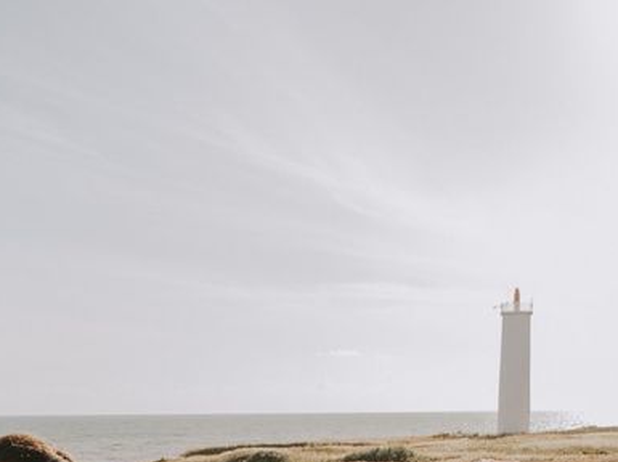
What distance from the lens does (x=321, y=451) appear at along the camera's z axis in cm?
5015

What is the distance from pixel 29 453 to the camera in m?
3.75

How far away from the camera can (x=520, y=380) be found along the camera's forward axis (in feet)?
248

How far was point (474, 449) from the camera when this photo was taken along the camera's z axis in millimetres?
49547

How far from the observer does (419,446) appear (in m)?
52.9

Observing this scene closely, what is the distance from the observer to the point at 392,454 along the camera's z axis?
44323mm

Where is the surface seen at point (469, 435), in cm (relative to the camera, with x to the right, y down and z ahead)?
(1173, 1502, 7116)

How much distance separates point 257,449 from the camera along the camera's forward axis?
148ft

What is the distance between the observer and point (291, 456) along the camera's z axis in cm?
4272

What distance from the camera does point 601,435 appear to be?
63319 mm
